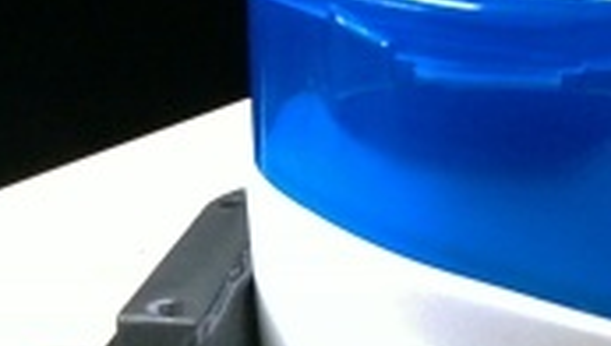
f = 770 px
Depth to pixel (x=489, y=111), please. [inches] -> 2.5 in
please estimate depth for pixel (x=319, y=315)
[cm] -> 7.4 cm
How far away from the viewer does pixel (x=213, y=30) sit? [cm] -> 107.3 cm
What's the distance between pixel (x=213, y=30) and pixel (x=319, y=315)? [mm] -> 1027 mm
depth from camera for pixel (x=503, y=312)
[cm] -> 6.6 cm
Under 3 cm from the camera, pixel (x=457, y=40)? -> no
